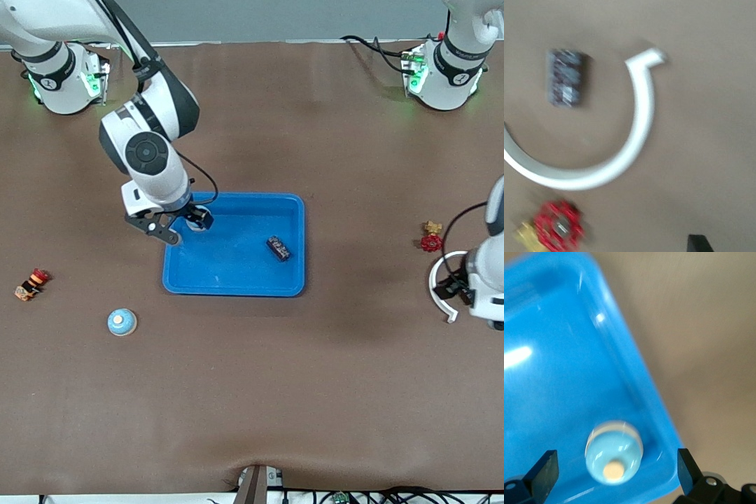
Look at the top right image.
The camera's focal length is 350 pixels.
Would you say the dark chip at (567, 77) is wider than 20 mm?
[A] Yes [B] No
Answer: A
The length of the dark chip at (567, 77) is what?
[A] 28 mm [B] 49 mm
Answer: B
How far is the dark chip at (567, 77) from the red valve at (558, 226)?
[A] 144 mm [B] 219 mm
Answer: A
